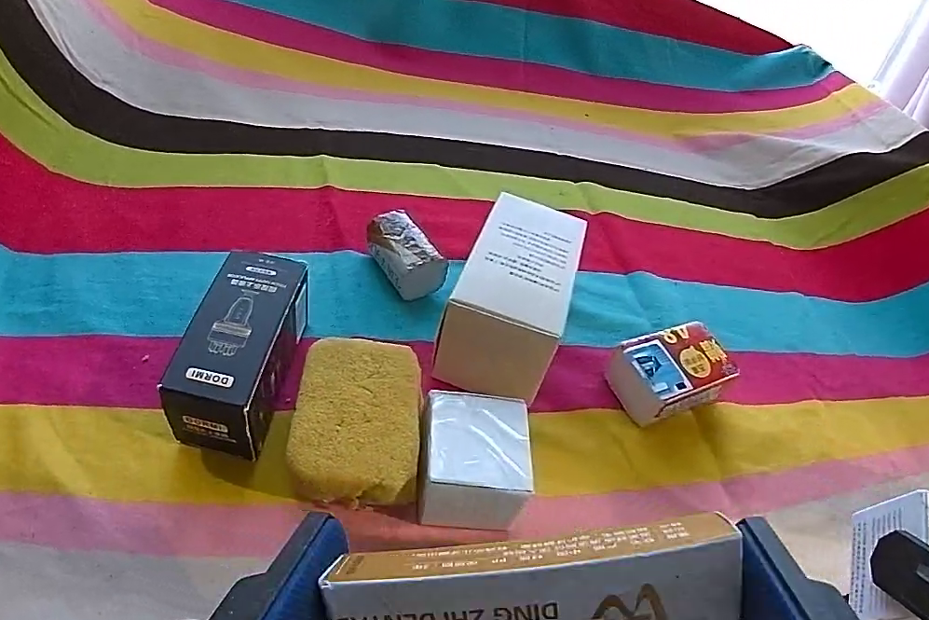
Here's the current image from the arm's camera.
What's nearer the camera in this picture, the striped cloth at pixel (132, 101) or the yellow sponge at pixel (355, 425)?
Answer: yellow sponge
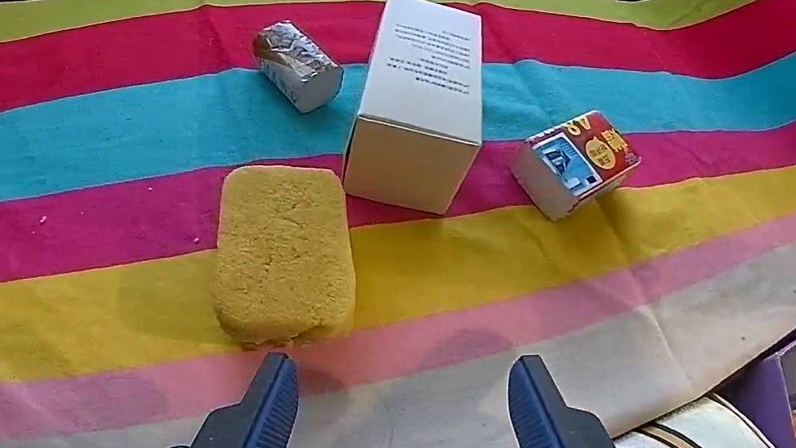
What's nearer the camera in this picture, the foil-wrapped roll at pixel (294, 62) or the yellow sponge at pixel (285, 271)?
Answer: yellow sponge
